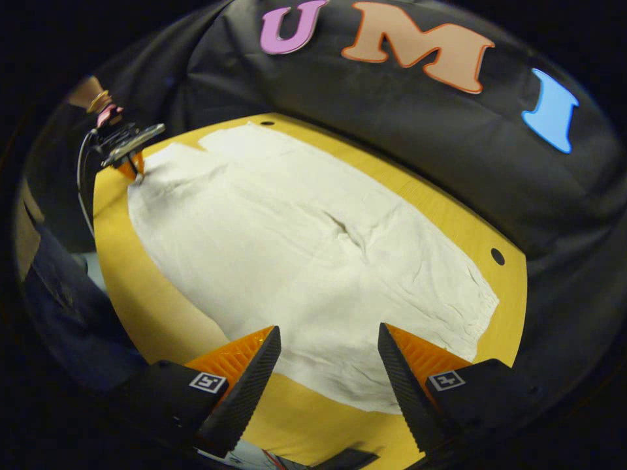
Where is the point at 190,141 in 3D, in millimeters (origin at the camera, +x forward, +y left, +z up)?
(470, 365, 310)

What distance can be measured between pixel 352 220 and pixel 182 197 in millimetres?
304

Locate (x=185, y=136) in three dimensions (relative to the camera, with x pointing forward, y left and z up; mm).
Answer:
(494, 410, 351)

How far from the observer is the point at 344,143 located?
0.52 metres

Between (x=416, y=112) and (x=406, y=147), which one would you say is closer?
(x=416, y=112)

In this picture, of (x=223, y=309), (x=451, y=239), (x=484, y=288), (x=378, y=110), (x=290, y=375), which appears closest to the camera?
(x=290, y=375)

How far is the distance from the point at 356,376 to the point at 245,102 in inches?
34.23

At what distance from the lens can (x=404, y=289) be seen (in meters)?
0.25

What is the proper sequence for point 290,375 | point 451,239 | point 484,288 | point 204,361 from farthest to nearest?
point 451,239, point 484,288, point 290,375, point 204,361

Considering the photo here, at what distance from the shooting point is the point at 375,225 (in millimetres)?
321

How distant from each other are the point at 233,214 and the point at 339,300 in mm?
212

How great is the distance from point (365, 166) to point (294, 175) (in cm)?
17.5

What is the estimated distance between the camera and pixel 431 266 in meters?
0.28

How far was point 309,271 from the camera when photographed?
25.7 cm

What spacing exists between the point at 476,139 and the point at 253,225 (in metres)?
0.46

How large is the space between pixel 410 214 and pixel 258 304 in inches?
12.05

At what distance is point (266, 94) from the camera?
0.53 m

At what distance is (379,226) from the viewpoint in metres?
0.32

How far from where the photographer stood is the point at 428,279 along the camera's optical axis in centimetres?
26.2

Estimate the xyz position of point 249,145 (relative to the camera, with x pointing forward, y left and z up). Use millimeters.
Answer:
(456, 163, 250)

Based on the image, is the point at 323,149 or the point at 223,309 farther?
the point at 323,149

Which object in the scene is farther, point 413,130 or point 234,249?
point 413,130

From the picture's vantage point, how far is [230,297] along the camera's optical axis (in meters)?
0.22
